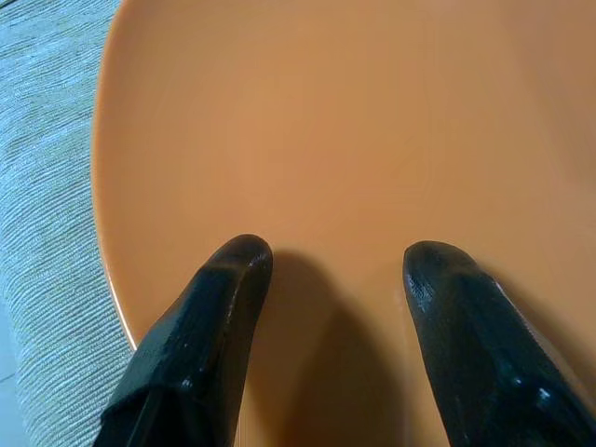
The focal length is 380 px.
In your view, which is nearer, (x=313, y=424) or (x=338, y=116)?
(x=313, y=424)

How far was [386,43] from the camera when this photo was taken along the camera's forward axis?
0.13 meters

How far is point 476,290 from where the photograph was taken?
7.2 centimetres

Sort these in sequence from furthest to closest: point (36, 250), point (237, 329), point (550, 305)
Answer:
point (36, 250), point (550, 305), point (237, 329)

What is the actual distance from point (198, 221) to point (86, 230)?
37mm

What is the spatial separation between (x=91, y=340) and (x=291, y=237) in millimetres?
62

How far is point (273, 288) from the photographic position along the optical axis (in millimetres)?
102

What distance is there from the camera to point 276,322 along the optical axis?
0.324 feet

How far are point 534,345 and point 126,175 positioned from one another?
0.360 ft

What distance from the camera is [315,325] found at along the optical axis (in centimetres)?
9.8

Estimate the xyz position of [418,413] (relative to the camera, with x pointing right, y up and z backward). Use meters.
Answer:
(0.028, -0.044, -0.088)

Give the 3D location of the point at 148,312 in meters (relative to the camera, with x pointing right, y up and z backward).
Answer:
(-0.040, -0.022, -0.099)

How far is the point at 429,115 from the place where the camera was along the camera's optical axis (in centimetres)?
12.0

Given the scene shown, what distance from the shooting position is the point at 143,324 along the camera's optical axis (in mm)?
97

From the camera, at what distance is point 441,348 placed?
0.08m

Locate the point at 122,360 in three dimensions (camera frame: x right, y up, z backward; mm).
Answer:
(-47, -35, -99)

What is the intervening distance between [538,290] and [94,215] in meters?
0.12

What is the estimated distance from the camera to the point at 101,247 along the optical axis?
0.11 meters

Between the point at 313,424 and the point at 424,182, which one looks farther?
the point at 424,182

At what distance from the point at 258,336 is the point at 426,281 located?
44 millimetres

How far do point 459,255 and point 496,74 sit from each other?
0.232ft

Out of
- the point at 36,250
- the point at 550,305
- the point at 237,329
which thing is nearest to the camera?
the point at 237,329

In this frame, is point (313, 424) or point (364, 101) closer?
point (313, 424)
